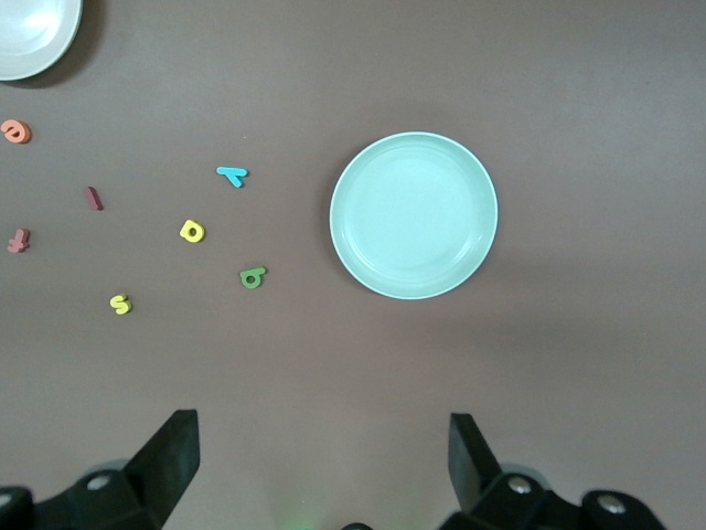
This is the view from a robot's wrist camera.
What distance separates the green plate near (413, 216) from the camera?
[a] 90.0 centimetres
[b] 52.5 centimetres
[b] 52.5 centimetres

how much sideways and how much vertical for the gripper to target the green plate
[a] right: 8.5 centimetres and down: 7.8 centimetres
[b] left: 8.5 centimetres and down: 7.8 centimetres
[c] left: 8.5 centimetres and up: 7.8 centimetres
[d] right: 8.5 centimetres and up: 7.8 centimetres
[d] right: 8.5 centimetres and up: 7.8 centimetres

